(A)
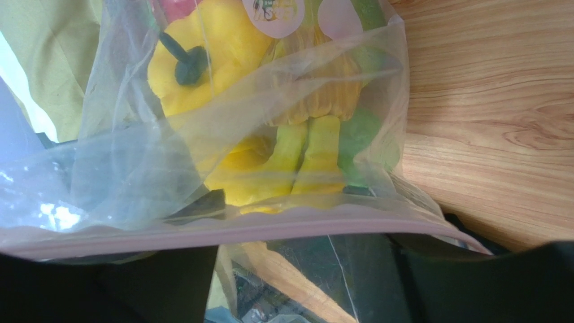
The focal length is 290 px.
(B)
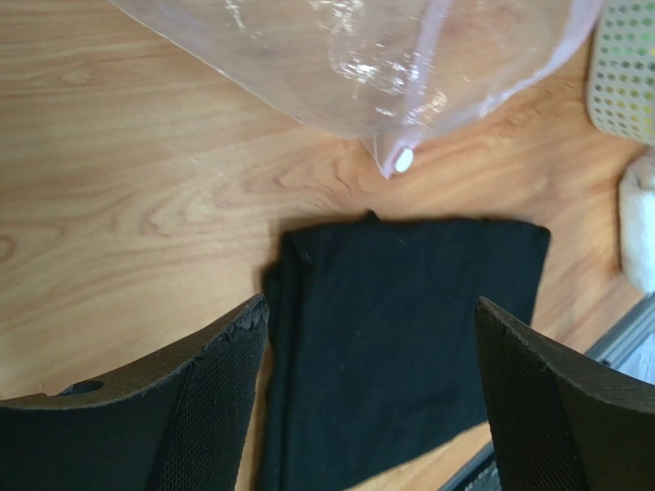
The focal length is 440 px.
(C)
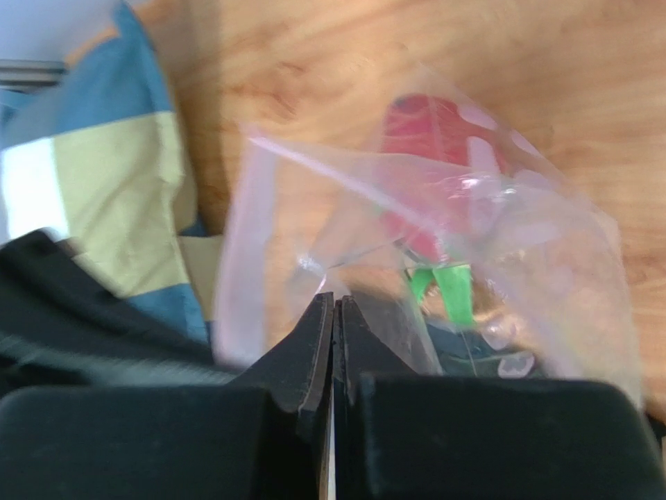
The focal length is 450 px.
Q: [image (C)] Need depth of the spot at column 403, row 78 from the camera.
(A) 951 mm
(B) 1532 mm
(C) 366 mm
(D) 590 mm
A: (C) 366 mm
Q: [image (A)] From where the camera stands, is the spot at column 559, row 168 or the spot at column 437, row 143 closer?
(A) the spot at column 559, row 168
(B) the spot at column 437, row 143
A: (A) the spot at column 559, row 168
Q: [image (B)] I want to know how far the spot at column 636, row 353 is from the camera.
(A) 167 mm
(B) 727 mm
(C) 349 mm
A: (B) 727 mm
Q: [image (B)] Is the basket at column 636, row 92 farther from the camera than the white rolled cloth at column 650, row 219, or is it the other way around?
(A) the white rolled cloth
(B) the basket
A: (A) the white rolled cloth
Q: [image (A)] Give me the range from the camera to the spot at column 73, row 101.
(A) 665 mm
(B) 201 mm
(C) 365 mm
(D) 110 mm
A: (C) 365 mm
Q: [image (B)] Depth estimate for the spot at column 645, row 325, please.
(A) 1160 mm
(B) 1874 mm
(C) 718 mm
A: (C) 718 mm
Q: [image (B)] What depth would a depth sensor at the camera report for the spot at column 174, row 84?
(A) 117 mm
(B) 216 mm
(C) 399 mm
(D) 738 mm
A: (B) 216 mm
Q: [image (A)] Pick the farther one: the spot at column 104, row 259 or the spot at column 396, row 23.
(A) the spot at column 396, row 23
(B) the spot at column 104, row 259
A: (A) the spot at column 396, row 23
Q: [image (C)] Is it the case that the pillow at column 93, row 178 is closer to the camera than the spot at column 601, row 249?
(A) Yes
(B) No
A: (B) No
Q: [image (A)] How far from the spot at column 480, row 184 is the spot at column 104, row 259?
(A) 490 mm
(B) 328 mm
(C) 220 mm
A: (C) 220 mm
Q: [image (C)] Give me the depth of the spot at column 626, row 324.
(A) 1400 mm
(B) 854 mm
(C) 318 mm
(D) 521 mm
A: (C) 318 mm
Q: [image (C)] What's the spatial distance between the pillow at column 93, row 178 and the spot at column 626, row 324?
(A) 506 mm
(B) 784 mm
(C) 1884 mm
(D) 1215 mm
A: (A) 506 mm
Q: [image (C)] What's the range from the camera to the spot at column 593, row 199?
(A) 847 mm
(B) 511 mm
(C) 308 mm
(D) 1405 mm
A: (C) 308 mm
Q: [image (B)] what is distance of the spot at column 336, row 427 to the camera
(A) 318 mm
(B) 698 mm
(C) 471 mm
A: (A) 318 mm
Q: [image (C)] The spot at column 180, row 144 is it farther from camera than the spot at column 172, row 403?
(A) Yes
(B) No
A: (A) Yes
